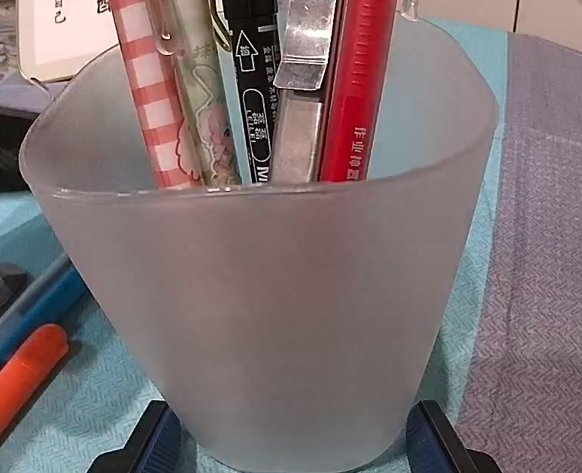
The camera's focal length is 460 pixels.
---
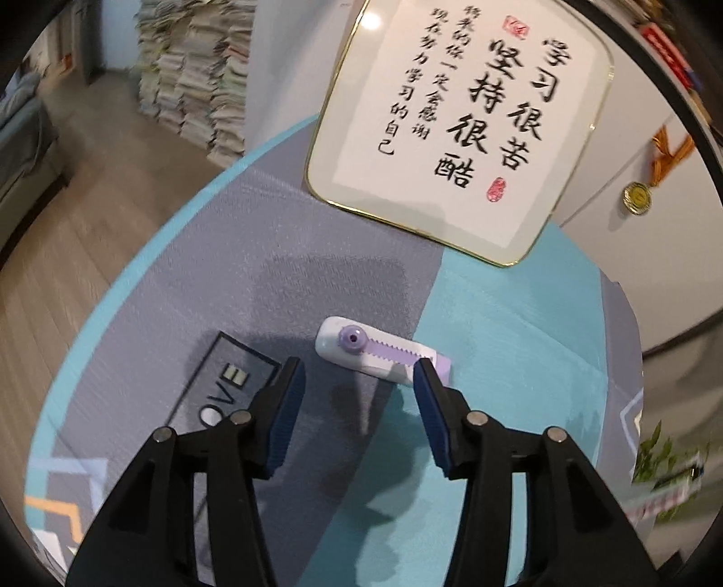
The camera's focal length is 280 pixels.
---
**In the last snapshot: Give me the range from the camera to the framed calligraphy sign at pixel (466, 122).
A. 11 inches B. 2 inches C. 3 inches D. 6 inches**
D

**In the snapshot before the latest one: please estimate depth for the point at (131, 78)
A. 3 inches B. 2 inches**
A

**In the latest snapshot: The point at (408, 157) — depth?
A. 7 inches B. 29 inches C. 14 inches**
A

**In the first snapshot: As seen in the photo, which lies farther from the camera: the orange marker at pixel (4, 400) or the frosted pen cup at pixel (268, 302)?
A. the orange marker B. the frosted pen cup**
A

